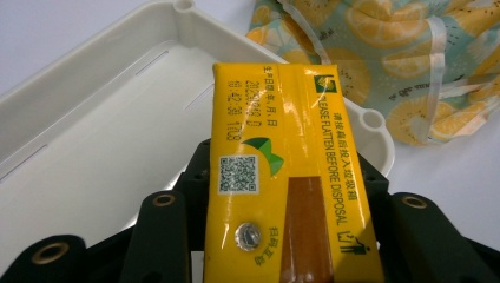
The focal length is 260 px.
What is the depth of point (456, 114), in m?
0.19
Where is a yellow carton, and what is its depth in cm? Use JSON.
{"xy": [290, 234], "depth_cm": 6.5}
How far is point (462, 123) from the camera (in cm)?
18.7
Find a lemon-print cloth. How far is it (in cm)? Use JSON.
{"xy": [414, 50], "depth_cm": 14.7}
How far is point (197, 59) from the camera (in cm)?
21.8
